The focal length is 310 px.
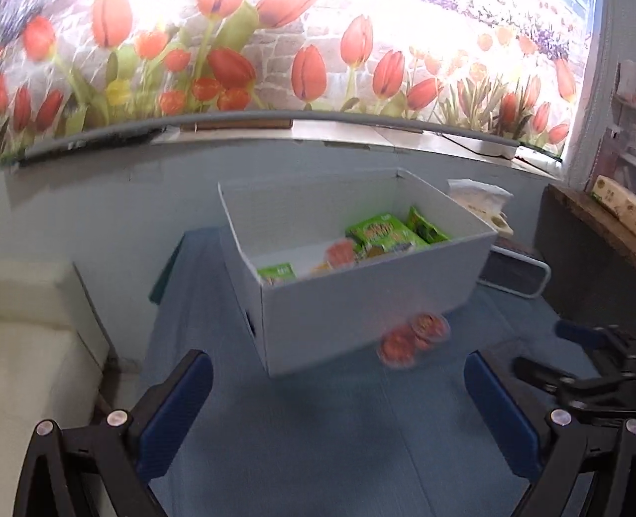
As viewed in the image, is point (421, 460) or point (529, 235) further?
point (529, 235)

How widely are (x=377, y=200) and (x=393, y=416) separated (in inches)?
13.18

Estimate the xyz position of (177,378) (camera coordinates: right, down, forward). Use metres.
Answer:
(-0.046, 0.038, 0.086)

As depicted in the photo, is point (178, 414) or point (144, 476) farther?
point (178, 414)

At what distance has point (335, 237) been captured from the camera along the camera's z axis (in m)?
0.490

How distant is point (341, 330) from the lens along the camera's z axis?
11.35 inches

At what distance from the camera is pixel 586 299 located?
3.340 ft

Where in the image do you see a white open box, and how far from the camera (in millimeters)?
(361, 301), 275 millimeters

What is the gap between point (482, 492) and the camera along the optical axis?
18.4cm

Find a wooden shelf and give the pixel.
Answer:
(609, 227)

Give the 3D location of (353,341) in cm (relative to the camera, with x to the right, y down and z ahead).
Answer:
(3.6, 8.6, 31.0)

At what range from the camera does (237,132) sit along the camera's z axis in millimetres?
547

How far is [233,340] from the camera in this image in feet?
1.044

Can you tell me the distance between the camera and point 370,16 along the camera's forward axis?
39.6 cm

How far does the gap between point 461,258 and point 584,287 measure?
1231 mm

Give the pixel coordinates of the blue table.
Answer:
(337, 457)

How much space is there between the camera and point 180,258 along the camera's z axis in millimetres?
428

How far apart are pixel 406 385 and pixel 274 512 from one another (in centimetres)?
18.2

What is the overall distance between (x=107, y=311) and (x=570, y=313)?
1.844m

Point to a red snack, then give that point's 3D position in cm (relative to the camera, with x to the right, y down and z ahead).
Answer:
(341,251), at (3.3, -1.0, 43.0)

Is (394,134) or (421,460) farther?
(394,134)

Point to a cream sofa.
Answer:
(13,347)
